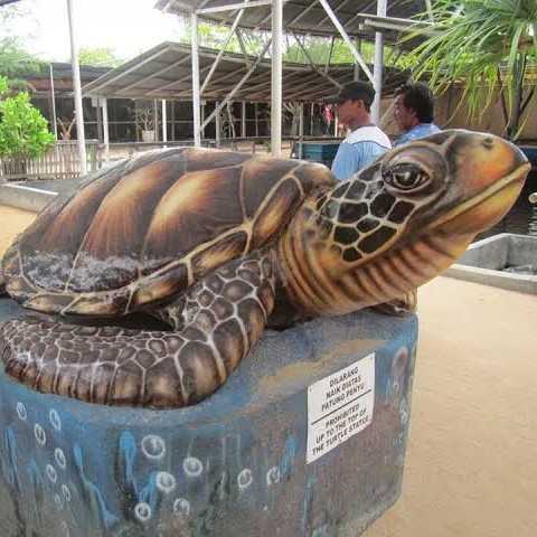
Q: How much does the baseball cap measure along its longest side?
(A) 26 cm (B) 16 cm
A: A
